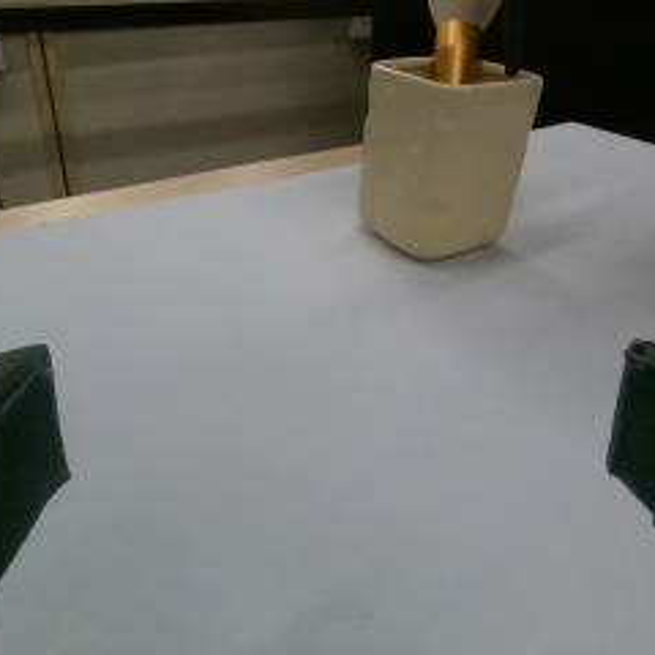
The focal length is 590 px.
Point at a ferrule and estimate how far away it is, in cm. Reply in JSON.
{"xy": [454, 47], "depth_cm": 36.6}
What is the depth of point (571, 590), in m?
0.192
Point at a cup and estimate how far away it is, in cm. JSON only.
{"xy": [448, 156], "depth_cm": 33.5}
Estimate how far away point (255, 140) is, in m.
1.767
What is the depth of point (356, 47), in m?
1.818
